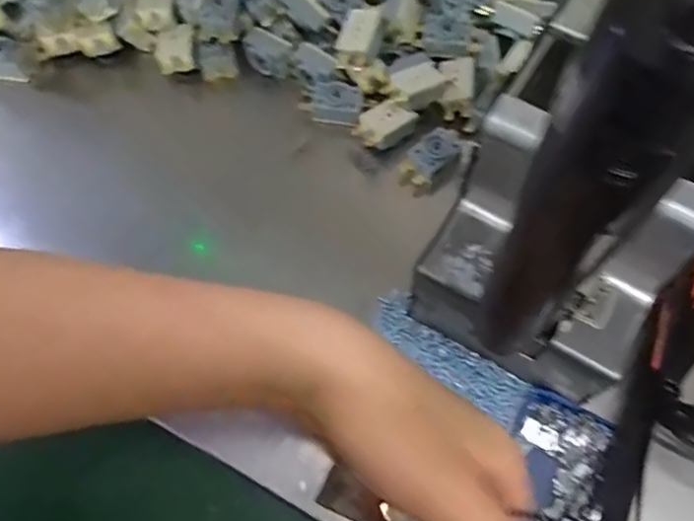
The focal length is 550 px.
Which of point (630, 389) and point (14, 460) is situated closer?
point (630, 389)

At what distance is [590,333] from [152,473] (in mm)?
384

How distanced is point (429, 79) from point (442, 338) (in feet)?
0.672

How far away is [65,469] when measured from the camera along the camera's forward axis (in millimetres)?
451

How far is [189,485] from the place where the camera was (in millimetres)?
498

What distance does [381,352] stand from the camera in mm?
229

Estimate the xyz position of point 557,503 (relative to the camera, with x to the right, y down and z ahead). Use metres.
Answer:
(0.126, 0.145, 0.308)

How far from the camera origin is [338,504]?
29.9 cm

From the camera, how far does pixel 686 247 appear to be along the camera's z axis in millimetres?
247

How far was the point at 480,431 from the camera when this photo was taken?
0.229 meters

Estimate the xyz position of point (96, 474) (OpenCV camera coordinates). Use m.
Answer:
(-0.196, 0.171, 0.463)

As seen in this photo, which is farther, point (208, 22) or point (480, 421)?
point (208, 22)

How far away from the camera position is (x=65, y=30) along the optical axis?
1.577 feet

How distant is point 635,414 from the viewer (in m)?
0.309

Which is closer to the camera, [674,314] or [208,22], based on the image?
[674,314]

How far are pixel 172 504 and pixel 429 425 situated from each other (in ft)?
1.175

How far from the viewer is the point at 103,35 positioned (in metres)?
0.479

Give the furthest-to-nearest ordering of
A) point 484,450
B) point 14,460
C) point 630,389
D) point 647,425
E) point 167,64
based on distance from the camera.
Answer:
point 167,64 → point 14,460 → point 630,389 → point 647,425 → point 484,450

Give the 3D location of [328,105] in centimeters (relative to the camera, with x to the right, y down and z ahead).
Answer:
(-1.2, -12.3, 44.5)

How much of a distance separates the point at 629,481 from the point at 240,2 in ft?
1.485

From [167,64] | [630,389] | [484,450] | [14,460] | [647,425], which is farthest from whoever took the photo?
[167,64]

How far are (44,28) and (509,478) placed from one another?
1.585 feet

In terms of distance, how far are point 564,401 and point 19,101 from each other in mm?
503
